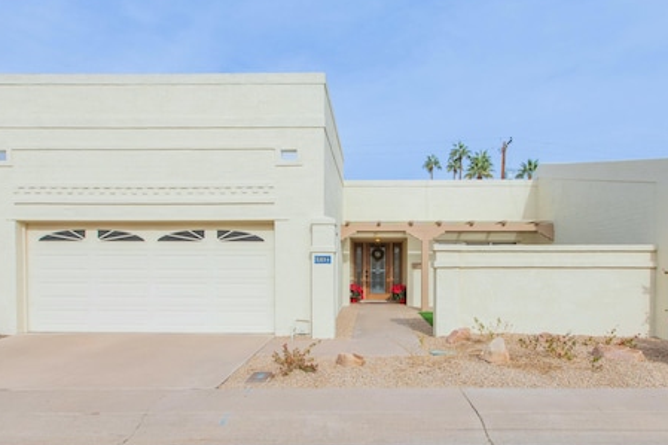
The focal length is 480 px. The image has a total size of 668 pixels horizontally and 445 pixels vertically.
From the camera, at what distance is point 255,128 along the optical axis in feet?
36.2

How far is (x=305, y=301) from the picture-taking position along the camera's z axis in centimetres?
1065

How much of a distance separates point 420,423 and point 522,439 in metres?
1.11

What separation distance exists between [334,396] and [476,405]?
1.81 metres

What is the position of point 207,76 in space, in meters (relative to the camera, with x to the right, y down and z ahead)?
(-2.76, -3.23, 11.20)

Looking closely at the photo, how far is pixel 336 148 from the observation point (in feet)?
51.2

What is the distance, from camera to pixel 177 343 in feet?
32.7

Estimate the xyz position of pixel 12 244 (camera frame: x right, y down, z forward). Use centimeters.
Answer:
(-711, 53, 1148)

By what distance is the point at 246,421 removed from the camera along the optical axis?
5.39m

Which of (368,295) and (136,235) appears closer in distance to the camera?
(136,235)

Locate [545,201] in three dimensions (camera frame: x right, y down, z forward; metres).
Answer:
(8.04, -0.80, 17.41)

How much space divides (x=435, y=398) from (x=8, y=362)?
7.36 metres

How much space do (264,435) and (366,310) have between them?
1163 centimetres

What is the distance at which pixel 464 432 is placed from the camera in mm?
4884

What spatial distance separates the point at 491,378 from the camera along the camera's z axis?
664 cm

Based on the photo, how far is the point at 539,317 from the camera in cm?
1029

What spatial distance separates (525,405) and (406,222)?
13.0 m

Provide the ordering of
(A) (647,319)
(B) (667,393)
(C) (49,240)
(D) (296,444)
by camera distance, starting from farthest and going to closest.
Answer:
(C) (49,240) → (A) (647,319) → (B) (667,393) → (D) (296,444)

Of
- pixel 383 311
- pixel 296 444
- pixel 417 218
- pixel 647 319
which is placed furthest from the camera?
pixel 417 218

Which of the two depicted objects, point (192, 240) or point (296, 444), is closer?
point (296, 444)

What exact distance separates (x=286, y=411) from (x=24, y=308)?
8.69 metres

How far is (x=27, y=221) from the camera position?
1153 cm

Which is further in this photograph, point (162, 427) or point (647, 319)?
point (647, 319)
